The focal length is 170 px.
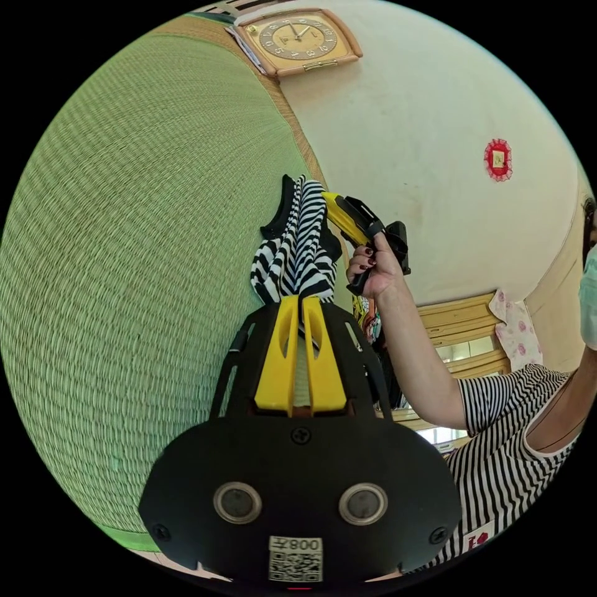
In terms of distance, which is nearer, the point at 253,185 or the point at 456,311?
the point at 253,185

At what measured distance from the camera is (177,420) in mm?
65

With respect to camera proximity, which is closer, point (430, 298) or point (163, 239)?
point (163, 239)

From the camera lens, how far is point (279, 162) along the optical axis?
259 millimetres

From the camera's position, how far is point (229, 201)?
0.14 m

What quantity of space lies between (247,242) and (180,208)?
7.4 centimetres

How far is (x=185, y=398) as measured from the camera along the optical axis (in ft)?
0.24

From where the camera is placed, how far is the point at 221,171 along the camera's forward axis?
0.418ft

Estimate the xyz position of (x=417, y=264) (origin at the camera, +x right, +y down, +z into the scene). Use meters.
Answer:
(0.824, -0.284, 1.078)

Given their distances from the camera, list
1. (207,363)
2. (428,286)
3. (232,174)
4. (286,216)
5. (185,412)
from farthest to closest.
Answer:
1. (428,286)
2. (286,216)
3. (232,174)
4. (207,363)
5. (185,412)

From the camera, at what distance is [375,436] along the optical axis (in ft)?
0.15

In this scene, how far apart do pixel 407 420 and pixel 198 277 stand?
1700mm

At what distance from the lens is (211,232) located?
115 mm

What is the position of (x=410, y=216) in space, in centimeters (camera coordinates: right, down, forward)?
(58.0, -47.4, 76.8)

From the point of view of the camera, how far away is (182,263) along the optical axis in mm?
90

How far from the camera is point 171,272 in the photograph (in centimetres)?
8.3

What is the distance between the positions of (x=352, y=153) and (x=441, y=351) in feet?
5.41

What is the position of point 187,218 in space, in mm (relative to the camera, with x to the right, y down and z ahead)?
(-77, -58, 95)

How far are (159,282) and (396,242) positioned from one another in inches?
12.37

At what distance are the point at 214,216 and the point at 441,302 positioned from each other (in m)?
1.99

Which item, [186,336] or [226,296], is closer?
[186,336]

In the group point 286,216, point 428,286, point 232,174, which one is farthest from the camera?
point 428,286
